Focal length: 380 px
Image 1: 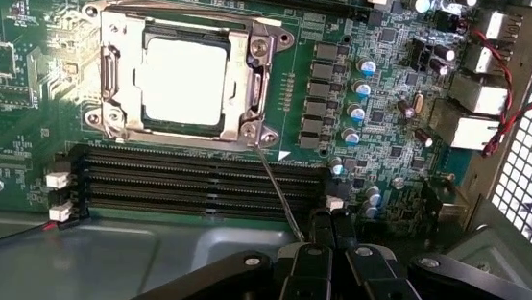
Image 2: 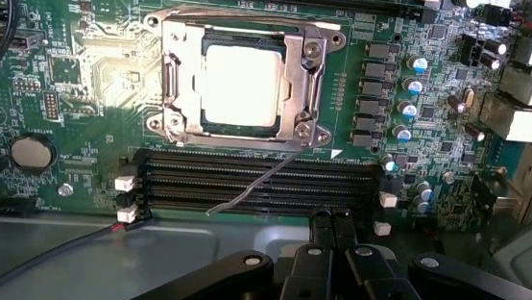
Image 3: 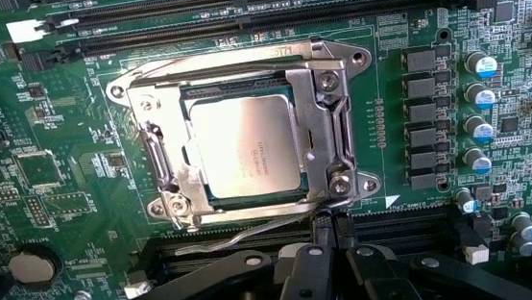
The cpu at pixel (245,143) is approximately 39 mm in width.
